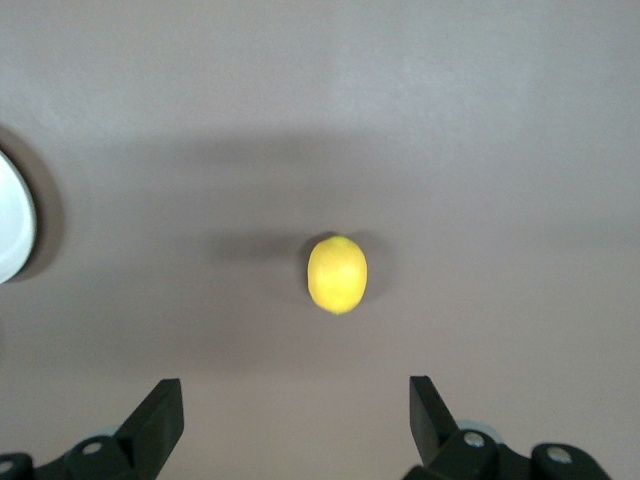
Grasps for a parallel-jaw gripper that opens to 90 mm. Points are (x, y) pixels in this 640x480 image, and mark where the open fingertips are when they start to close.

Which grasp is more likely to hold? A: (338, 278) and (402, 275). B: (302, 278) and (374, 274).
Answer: B

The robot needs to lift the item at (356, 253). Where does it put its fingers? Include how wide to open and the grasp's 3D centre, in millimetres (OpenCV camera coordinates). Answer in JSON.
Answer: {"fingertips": [[300, 274], [375, 270]], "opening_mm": 79, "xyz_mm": [17, 33, 410]}

